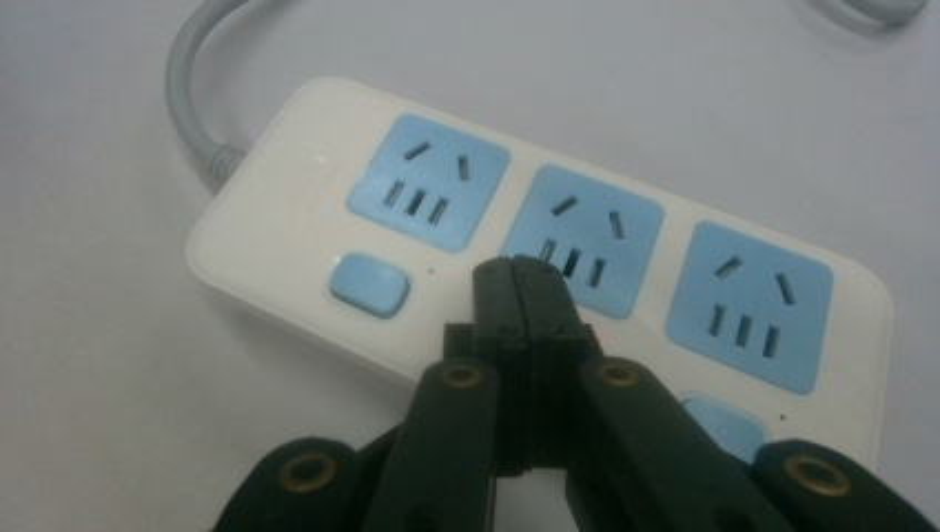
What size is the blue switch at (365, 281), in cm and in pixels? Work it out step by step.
True size ~ 1.9 cm
Edges: (335, 267), (403, 300)
Size in the image = sqrt((403 - 335)**2 + (300 - 267)**2) = 76 px
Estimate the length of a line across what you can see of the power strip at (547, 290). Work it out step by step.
True size ~ 16.5 cm
Edges: (230, 179), (879, 406)
Size in the image = sqrt((879 - 230)**2 + (406 - 179)**2) = 688 px
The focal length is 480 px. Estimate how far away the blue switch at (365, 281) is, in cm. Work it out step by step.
Depth = focal length * true size / size in the image = 480 * 1.9 / 76 = 12.0 cm
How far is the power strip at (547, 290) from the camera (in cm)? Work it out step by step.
Depth = focal length * true size / size in the image = 480 * 16.5 / 688 = 11.5 cm
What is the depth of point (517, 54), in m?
0.184
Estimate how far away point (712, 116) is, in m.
0.172
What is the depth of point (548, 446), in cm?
8.0
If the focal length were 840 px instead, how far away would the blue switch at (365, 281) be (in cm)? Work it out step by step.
Depth = focal length * true size / size in the image = 840 * 1.9 / 76 = 21.0 cm
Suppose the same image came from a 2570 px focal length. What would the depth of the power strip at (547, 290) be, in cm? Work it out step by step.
Depth = focal length * true size / size in the image = 2570 * 16.5 / 688 = 61.6 cm
